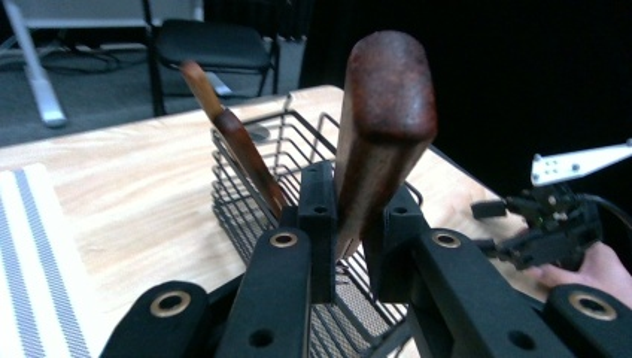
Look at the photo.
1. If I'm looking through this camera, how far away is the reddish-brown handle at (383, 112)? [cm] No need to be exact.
5
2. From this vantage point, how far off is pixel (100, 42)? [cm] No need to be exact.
176
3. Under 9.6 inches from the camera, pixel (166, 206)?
No
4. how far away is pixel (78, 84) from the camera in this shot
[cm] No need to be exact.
151
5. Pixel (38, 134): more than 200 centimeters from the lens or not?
No
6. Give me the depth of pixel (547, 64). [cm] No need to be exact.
77
